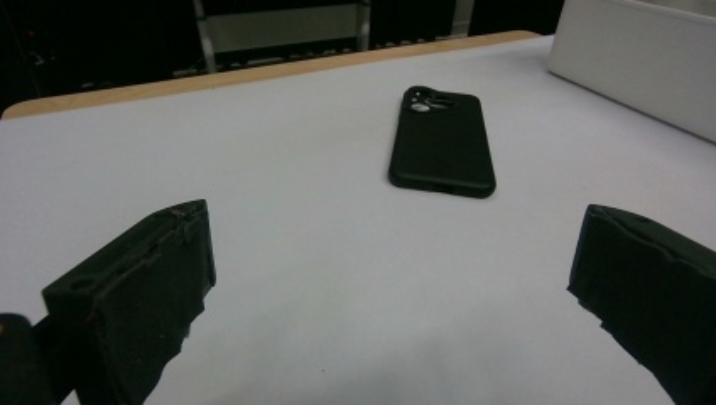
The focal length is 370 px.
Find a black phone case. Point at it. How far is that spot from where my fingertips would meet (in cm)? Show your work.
Where the fingertips would meet: pixel (389, 227), depth ≈ 11.4 cm
Black phone case: pixel (441, 144), depth ≈ 29.6 cm
Forward = object depth - fingertip depth = 29.6 - 11.4 = 18.2 cm
Right of the fingertips ≈ 5.8 cm
Down from the fingertips ≈ -5.5 cm
Distance = √(forward² + right² + down²) = √(18.2² + 5.8² + (-5.5)²) = 19.9 cm
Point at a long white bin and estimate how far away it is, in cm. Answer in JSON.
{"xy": [642, 58], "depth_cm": 36.0}
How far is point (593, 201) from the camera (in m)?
0.263
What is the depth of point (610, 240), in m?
0.079
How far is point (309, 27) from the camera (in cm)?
171.0
